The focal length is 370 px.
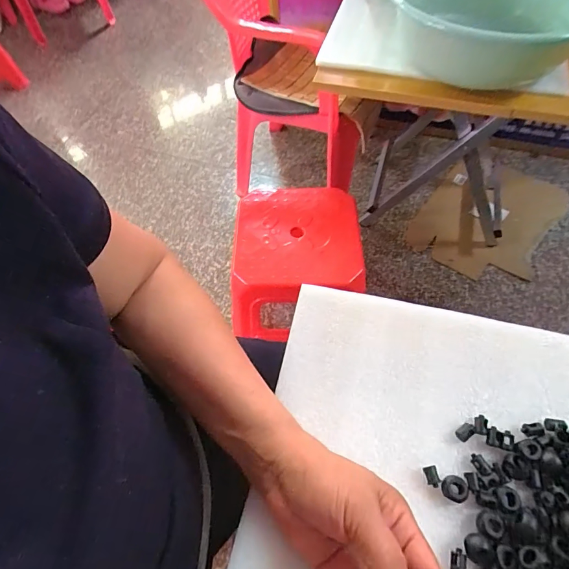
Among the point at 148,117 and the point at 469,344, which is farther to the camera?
the point at 148,117

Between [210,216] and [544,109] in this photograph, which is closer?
[544,109]

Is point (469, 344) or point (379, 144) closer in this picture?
point (469, 344)

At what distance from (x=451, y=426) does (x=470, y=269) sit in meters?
0.83

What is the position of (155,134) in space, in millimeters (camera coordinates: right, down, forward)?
(-481, -561, 1389)

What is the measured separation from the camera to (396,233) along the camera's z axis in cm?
112.3

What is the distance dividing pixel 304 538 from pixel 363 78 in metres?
0.64

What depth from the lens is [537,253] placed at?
1046 mm

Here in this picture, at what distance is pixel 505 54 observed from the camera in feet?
1.83

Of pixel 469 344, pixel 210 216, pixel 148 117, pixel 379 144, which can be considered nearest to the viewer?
pixel 469 344

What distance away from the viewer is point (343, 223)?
29.52 inches

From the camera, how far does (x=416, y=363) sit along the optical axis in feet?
1.07

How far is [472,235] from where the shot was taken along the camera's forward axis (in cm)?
108.0

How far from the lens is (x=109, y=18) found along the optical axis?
1936 millimetres

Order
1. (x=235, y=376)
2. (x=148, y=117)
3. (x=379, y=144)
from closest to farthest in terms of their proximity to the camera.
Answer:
(x=235, y=376), (x=379, y=144), (x=148, y=117)

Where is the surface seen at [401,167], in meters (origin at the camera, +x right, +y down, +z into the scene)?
(0.401, -0.401, 1.273)

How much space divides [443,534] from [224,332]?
223 millimetres

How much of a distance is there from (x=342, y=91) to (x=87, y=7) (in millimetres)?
2208

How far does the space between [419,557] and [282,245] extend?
1.841 ft

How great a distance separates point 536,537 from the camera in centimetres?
24.7

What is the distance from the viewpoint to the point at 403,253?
3.430 ft

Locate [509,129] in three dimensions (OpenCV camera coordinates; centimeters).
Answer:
(78.1, -54.0, 129.1)

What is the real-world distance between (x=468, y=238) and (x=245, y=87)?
74.1 cm
